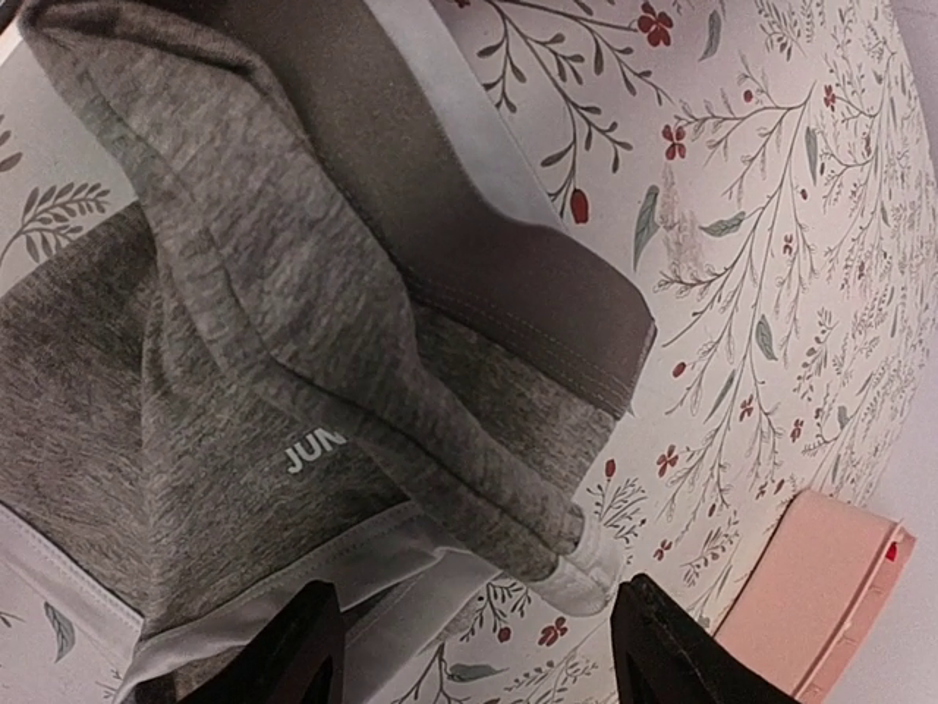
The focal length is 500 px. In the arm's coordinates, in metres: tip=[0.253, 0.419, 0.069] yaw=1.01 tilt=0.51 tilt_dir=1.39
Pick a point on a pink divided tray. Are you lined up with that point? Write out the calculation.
Pink divided tray: pixel (809, 605)
Spot straight below the gripper: (434, 548)
Error right in the picture ≈ 0.242 m
Error up in the picture ≈ -0.152 m
Picture right, in the arm's axes = (cos(yaw), sin(yaw)) = (cos(1.01), sin(1.01)) = (0.532, 0.847)
Picture up, in the arm's axes = (-sin(yaw), cos(yaw)) = (-0.847, 0.532)
Move = error right × picture right + error up × picture up = 0.242 × (0.532, 0.847) + (-0.152) × (-0.847, 0.532) = (0.257, 0.124) m
New position = tip + move = (0.253, 0.419) + (0.257, 0.124) = (0.510, 0.543) m
Length of the move = √(0.257² + 0.124²) = 0.285 m
Lined up (within 0.02 m)? 0.285 ≥ 0.02, so no
